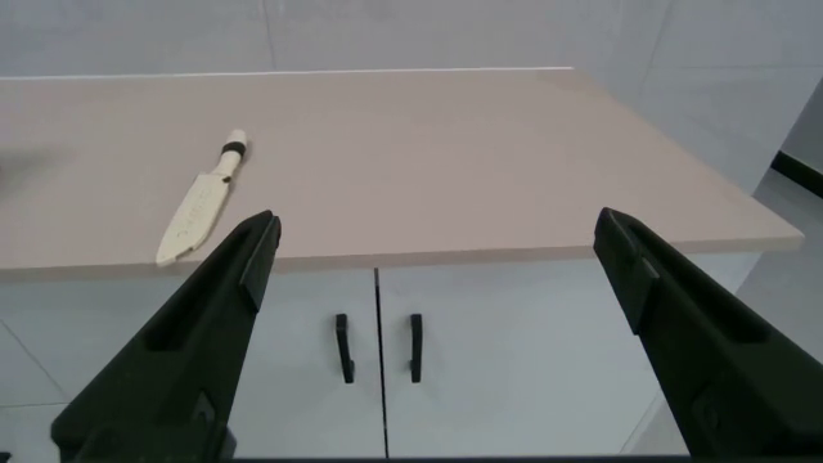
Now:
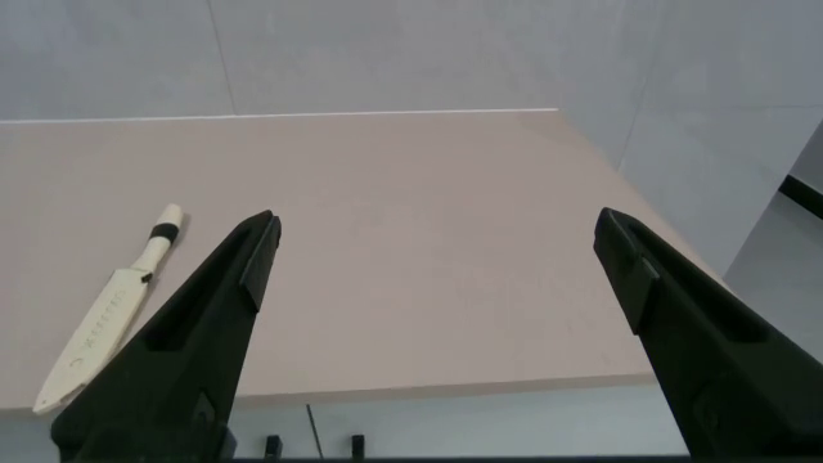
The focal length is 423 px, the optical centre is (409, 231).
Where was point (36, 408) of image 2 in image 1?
[158, 260]
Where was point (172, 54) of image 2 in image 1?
[220, 17]
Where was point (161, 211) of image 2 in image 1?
[228, 133]
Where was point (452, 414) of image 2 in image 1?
[502, 288]
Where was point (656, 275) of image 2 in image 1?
on the gripper
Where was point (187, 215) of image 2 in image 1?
[249, 140]
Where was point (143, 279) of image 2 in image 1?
[224, 180]
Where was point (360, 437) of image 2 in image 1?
[418, 317]
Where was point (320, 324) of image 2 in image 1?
[386, 210]
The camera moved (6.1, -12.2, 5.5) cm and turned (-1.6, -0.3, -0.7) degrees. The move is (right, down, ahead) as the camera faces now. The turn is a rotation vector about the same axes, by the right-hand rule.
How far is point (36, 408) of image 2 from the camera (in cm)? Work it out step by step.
In image 1: (158, 260)
Lens distortion: small
Corrected for the turn = (158, 260) rotated by (1.6, 0.3, 0.7) degrees = (161, 245)
Parallax in y = 245 - 408 = -163 px
Pixels from centre = 245 - 231 = 14 px
Depth = (focal length * move down - pixels from centre * move ahead) / parallax = (423 * (-12.2) - 14 * 5.5) / (-163) = (-5160.6 - 77) / (-163) = -5237.6 / (-163) = 32.1 cm
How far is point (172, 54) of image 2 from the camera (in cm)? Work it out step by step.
In image 1: (220, 17)
Lens distortion: small
Corrected for the turn = (220, 17) rotated by (1.6, 0.3, 0.7) degrees = (223, 0)
Parallax in y = 0 - 54 = -54 px
Pixels from centre = 0 - 231 = -231 px
Depth = (focal length * move down - pixels from centre * move ahead) / parallax = (423 * (-12.2) - (-231) * 5.5) / (-54) = (-5160.6 - (-1270.5)) / (-54) = -3890.1 / (-54) = 72.0 cm
